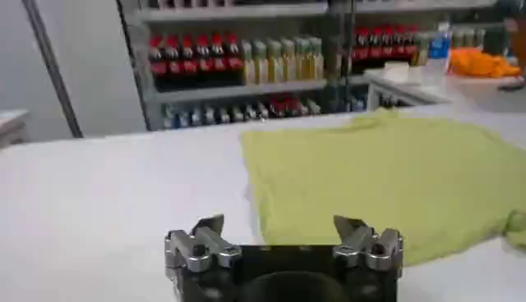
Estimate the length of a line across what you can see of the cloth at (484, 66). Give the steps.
Real span ≈ 9.2 cm
Edge pixels: (484, 76), (486, 53)
Apparent span = √((486 - 484)² + (76 - 53)²) = 23 px
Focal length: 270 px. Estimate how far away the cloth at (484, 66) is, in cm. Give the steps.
Distance from the camera = focal length × real span / apparent span = 270 × 9.2 / 23 = 108.0 cm
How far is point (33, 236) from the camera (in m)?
0.36
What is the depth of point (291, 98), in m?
1.57
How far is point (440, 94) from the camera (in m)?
0.88
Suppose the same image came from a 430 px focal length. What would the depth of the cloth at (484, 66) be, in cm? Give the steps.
Distance from the camera = focal length × real span / apparent span = 430 × 9.2 / 23 = 172.0 cm
